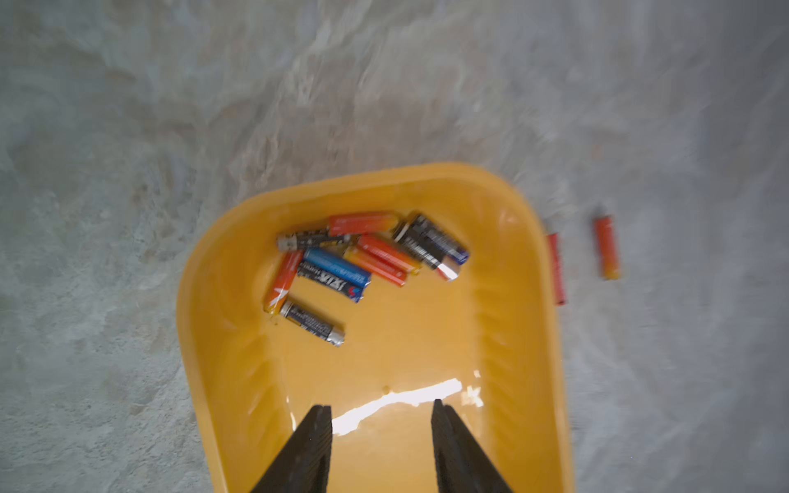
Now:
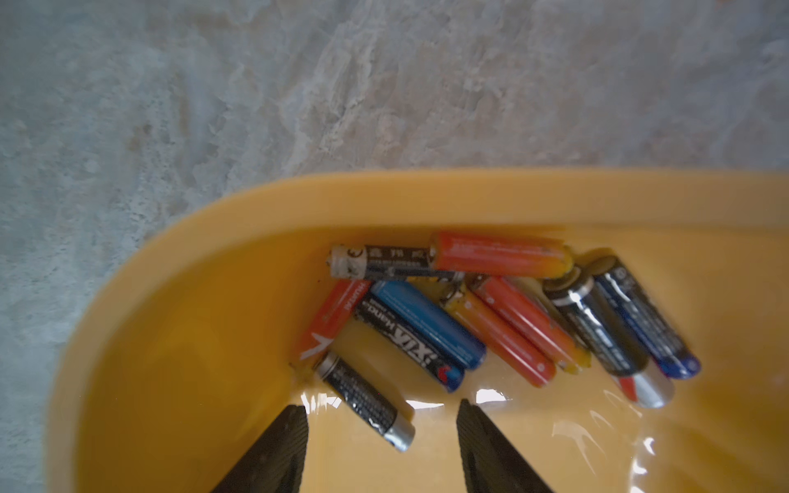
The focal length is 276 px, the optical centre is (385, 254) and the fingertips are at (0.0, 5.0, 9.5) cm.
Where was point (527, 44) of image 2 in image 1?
[354, 128]
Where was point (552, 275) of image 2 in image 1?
[390, 227]
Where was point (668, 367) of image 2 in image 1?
[456, 258]
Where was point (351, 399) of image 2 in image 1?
[303, 323]
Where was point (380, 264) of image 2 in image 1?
[304, 238]
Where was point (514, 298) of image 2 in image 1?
[376, 242]
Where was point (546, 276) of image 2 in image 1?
[388, 228]
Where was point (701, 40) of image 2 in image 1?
[430, 120]
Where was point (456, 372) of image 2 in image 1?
[358, 289]
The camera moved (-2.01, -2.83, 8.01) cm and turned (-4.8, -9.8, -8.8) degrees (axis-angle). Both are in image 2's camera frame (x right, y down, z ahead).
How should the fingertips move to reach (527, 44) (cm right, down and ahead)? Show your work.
In image 1: (354, 128)
Lens distortion: small
With the camera's turn undone = (354, 128) rotated by (4.8, 9.8, 8.8) degrees = (423, 99)
Disparity in x = 423 − 527 = -104 px
Pixels from centre = 423 − 385 = 38 px
Depth = (focal length × move right − pixels from centre × move ahead) / disparity = (276 × (-2.01) − 38 × 8.01) / (-104) = (-554.76 − 304.38) / (-104) = -859.14 / (-104) = 8.3 cm
Right of the camera ≈ 4.3 cm
Down from the camera ≈ -5.9 cm
Offset = (right, down, depth) − fingertips = (4.3, -5.9, 8.3) − (0.0, 5.0, 9.5) = (4.3, -10.9, -1.2) cm
Between the fingers? no
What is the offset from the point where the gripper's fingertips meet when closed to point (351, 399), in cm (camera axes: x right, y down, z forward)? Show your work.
In image 1: (303, 323)
Lens distortion: small
With the camera's turn undone = (303, 323) rotated by (4.8, 9.8, 8.8) degrees = (346, 288)
Disparity in y = 288 − 399 = -111 px
Pixels from centre = 288 − 254 = 34 px
Depth = (focal length × move down − pixels from centre × move ahead) / disparity = (276 × (-2.83) − 34 × 8.01) / (-111) = (-781.08 − 272.34) / (-111) = -1053.42 / (-111) = 9.5 cm
Right of the camera ≈ -1.2 cm
Down from the camera ≈ 4.6 cm
Offset = (right, down, depth) − fingertips = (-1.2, 4.6, 9.5) − (0.0, 5.0, 9.5) = (-1.2, -0.4, 0.0) cm
Between the fingers? yes
